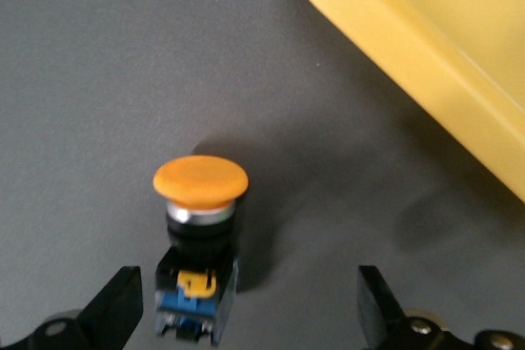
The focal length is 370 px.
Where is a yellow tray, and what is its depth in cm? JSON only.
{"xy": [455, 4], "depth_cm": 13.8}
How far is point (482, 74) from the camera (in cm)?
14.3
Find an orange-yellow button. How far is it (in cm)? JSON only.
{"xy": [194, 181], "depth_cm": 14.9}
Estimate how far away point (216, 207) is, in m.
0.150
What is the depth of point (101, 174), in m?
0.185
